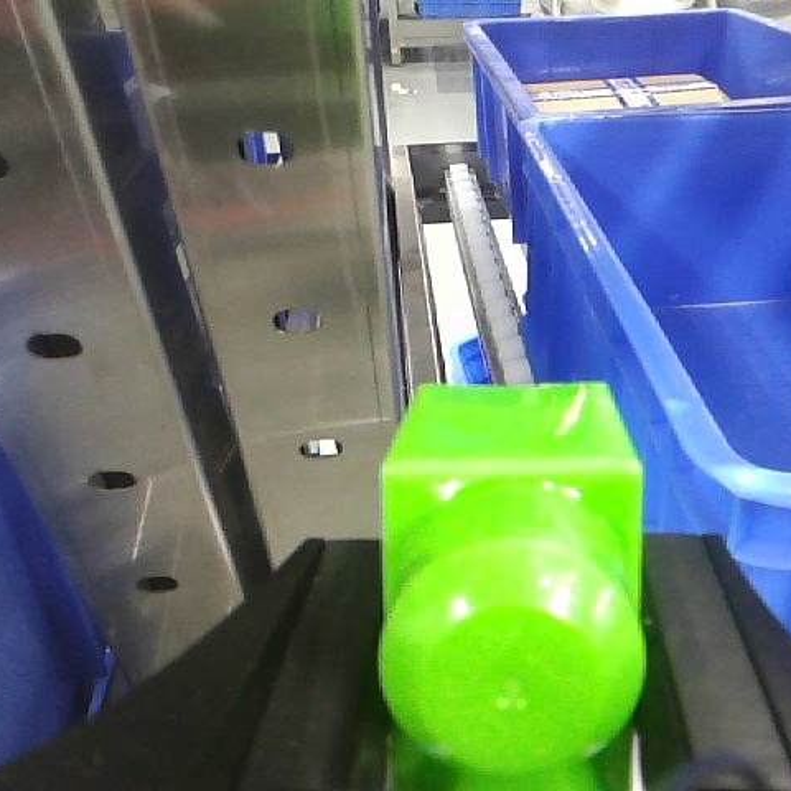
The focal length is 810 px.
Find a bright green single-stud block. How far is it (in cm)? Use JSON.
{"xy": [514, 651], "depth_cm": 8.2}
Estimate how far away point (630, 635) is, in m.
0.086
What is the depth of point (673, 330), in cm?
64.4
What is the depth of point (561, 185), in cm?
45.8
